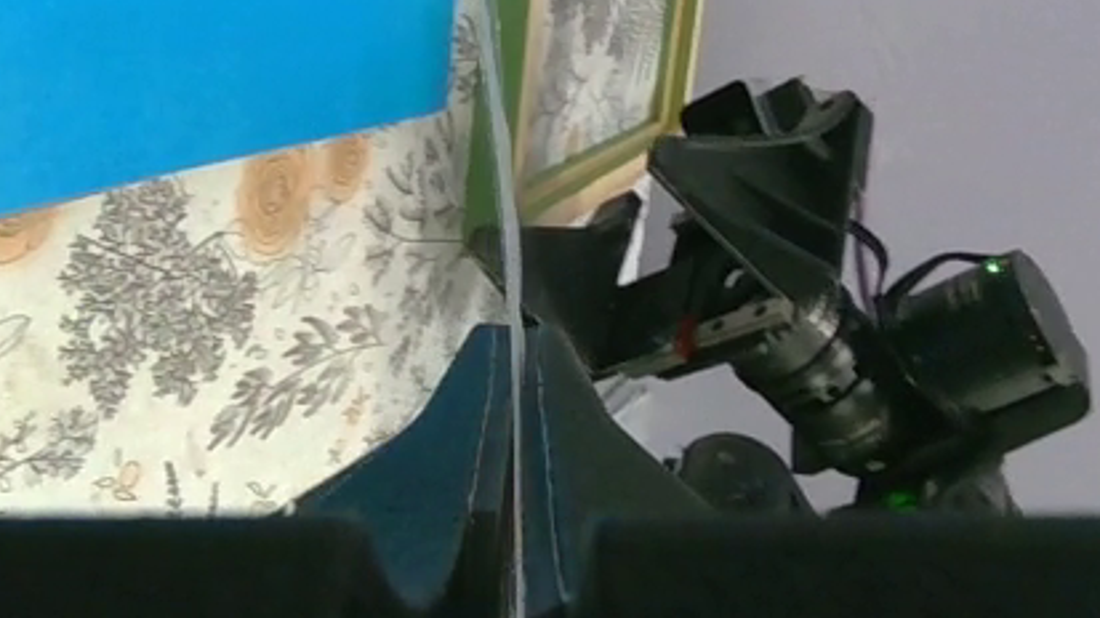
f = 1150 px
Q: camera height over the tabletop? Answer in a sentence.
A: The camera is 17.7 cm above the tabletop.
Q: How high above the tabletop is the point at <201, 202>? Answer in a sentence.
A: Measured up from the tabletop, the point at <201, 202> is at 0.0 cm.
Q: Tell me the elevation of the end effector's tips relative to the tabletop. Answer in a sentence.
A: The fingertips are 13.2 cm off the tabletop.
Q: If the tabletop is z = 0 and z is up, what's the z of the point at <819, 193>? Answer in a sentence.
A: Relative to the tabletop, the height of the point at <819, 193> is 14.4 cm.
